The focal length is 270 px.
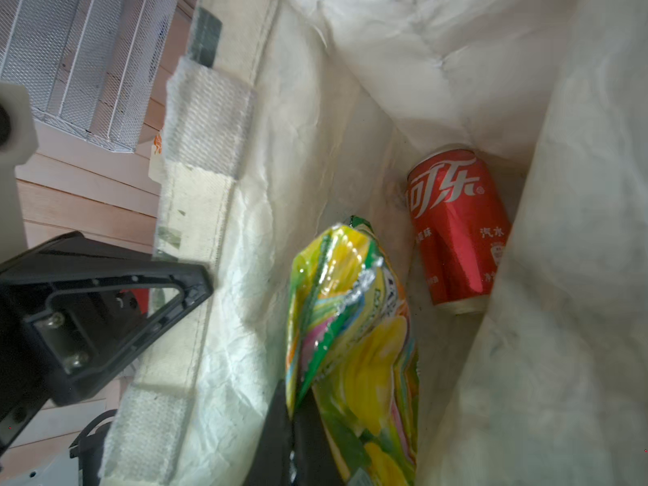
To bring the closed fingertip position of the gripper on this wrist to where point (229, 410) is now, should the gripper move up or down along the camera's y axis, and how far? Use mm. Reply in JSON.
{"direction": "down", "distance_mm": 32}

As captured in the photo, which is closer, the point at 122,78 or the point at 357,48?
the point at 357,48

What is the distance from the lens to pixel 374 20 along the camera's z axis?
0.398ft

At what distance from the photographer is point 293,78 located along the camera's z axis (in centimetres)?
12.5

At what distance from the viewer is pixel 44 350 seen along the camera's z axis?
0.336 feet

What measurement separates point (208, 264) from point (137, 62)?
0.534 meters

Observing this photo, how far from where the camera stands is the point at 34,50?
0.340 m

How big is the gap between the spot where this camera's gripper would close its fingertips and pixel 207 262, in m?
0.066

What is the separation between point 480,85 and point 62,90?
578mm

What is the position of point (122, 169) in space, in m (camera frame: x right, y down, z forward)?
(-0.444, -0.151, 0.538)

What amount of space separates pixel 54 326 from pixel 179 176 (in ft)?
0.265

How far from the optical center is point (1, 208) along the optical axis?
0.106 metres

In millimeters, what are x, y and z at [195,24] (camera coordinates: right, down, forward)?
(-52, -83, 102)

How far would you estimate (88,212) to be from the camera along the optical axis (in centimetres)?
50.4

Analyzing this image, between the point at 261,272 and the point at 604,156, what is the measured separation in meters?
0.123

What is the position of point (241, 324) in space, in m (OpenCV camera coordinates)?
(-0.042, 0.038, 0.131)

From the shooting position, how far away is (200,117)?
10.9cm

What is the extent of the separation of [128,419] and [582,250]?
0.194 m

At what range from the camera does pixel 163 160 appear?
0.109 meters

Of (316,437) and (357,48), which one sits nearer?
(316,437)

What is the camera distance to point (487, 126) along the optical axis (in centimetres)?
19.1

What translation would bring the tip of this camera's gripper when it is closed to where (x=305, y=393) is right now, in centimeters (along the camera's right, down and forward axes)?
(0.8, -0.9, -1.6)

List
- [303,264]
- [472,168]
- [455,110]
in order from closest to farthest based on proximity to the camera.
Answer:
[303,264]
[455,110]
[472,168]

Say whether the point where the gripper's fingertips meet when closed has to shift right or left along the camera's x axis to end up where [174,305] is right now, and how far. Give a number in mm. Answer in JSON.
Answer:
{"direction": "left", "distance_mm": 58}

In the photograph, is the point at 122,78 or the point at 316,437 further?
the point at 122,78

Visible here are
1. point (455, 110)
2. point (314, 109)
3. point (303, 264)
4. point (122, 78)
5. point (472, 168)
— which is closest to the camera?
point (303, 264)

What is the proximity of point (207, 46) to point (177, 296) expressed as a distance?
10.4 cm
